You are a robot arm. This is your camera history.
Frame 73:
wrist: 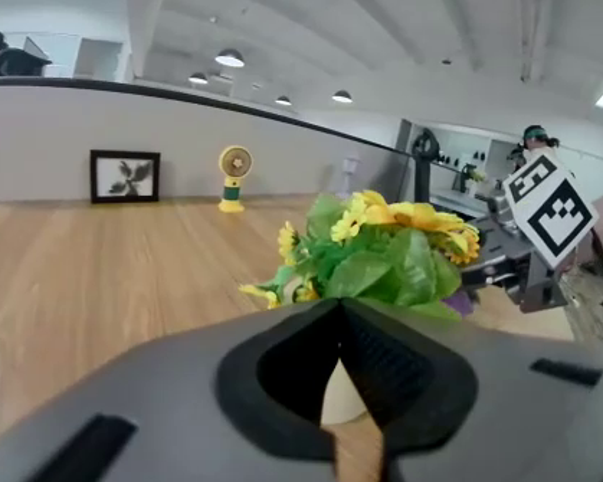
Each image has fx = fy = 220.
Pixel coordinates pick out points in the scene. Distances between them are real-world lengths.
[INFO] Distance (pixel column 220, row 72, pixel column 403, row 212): 276 in
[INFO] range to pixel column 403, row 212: 5 in
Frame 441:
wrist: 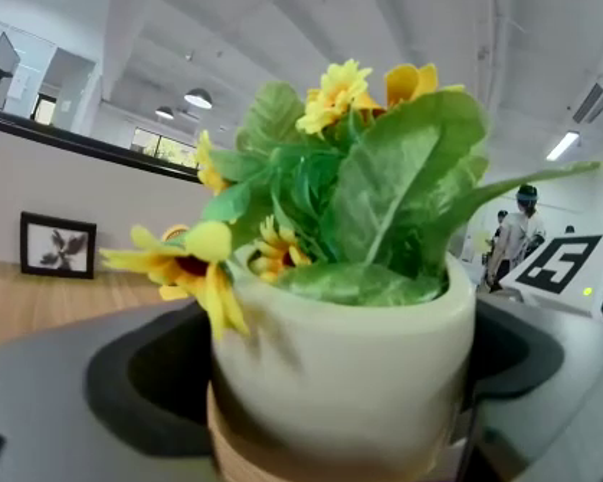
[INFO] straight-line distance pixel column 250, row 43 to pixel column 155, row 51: 91 in
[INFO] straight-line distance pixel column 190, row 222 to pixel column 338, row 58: 158 in
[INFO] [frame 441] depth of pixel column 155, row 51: 124 in
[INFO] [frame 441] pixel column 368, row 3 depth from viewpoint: 63 in
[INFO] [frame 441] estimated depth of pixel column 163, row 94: 179 in
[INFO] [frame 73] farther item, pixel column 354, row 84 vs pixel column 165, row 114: pixel column 354, row 84
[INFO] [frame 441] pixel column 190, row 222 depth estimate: 21 in
